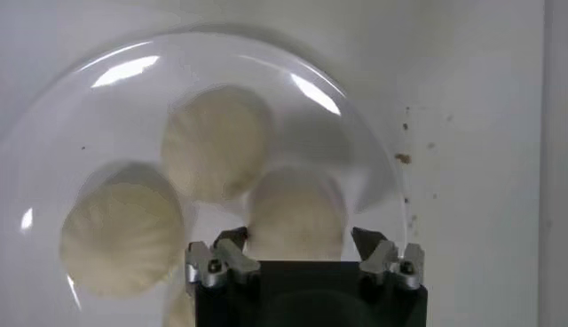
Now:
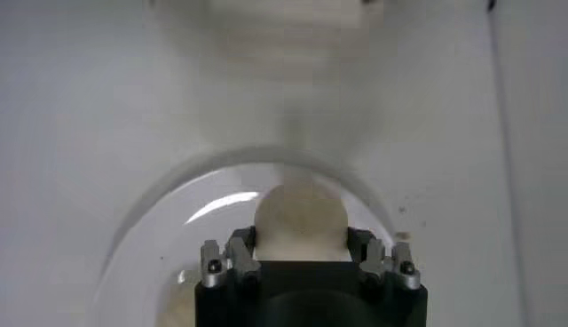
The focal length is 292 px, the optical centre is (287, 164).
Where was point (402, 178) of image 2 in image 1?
[443, 70]
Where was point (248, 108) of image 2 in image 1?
out of view
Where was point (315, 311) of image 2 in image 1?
on the gripper
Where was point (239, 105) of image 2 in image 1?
out of view
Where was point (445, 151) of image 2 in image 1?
[507, 38]
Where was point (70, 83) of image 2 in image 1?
out of view
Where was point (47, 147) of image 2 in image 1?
out of view
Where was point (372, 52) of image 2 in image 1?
out of view
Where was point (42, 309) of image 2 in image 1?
out of view
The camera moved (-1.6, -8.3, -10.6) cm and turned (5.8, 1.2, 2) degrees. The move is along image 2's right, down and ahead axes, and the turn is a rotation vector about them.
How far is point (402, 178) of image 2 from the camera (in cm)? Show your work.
Match in image 1: (443, 70)
Lens distortion: small
With the camera's turn undone = (443, 70) rotated by (-5.8, -1.2, -2) degrees = (428, 97)
Disparity in y = 97 − 178 = -81 px
Pixels from centre = 97 − 164 = -67 px
Depth = (focal length × move down − pixels from centre × move ahead) / disparity = (292 × (-8.3) − (-67) × (-10.6)) / (-81) = (-2423.6 − 710.2) / (-81) = -3133.8 / (-81) = 38.7 cm
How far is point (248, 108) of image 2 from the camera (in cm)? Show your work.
Match in image 1: out of view, so can't triangulate
Depth ≈ 36.6 cm
